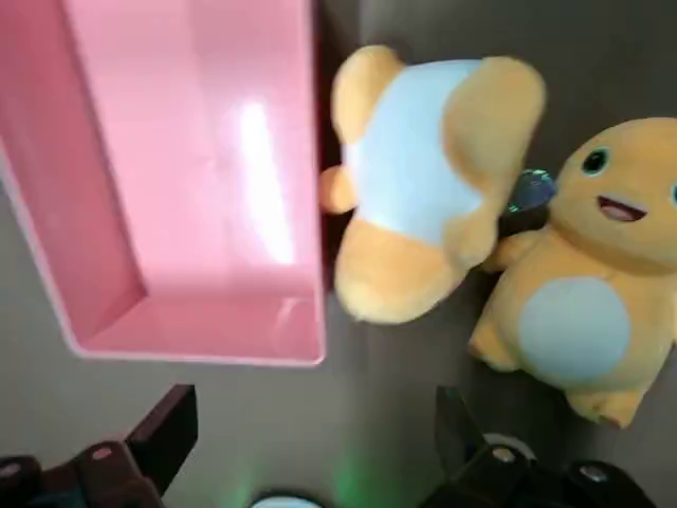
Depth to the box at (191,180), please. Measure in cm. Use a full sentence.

From where the picture was taken, the box at (191,180) is about 40.3 centimeters away.

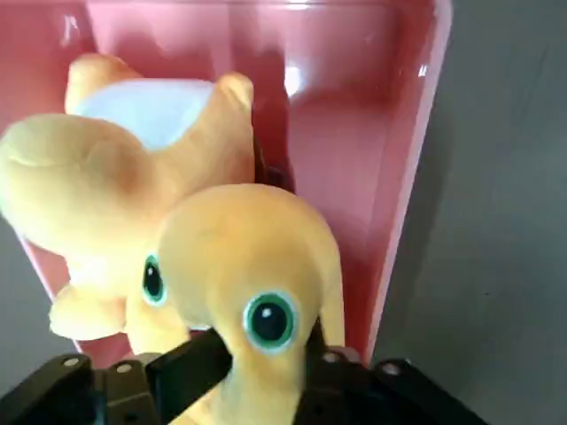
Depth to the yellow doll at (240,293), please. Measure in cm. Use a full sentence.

From where the picture was taken, the yellow doll at (240,293) is about 11.8 centimeters away.

